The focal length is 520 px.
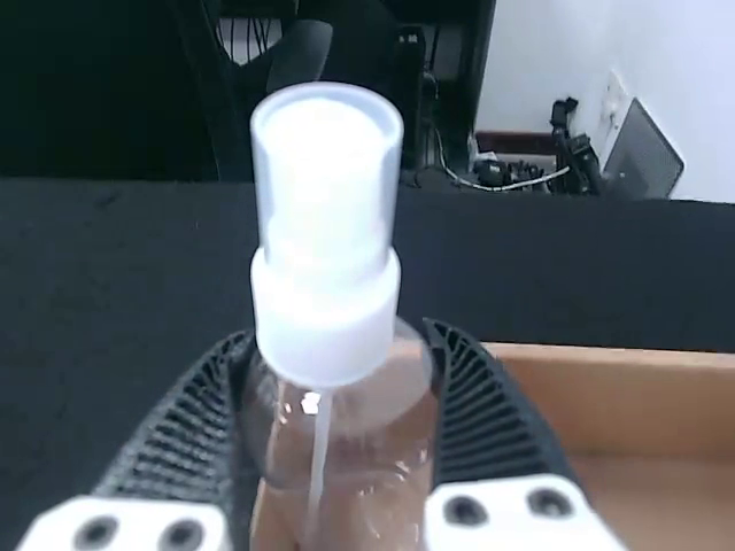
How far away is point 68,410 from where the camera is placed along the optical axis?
20.4 centimetres

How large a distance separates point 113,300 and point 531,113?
1.47 m

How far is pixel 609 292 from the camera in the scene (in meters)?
0.25

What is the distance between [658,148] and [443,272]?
3.172 feet

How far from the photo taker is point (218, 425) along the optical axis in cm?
9.8

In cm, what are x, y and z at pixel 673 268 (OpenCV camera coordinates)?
(15.3, -0.1, 25.8)

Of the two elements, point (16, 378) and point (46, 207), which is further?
point (46, 207)

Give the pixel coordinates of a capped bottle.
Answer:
(345, 459)

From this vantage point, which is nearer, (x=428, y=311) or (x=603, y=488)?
(x=603, y=488)

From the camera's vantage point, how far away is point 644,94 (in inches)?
43.74

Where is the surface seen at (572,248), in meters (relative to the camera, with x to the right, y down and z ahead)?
(0.109, -0.011, 0.269)

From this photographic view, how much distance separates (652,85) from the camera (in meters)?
1.07

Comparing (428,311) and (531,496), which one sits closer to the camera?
(531,496)

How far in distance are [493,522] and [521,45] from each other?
1.52m

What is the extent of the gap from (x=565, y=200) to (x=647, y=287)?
7.1cm

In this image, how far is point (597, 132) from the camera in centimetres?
132.7

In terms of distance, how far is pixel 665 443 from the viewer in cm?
17.9

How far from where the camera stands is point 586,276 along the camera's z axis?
255 millimetres
